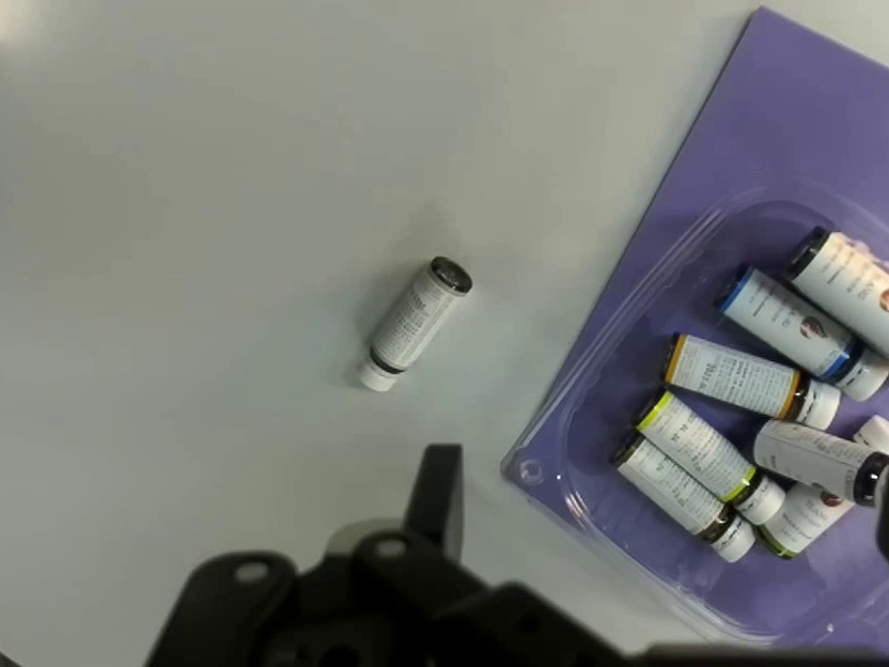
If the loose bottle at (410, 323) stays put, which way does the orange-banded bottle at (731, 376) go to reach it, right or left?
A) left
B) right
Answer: A) left
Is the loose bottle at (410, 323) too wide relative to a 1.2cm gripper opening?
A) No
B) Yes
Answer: B) Yes
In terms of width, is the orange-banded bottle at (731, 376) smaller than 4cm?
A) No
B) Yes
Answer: B) Yes
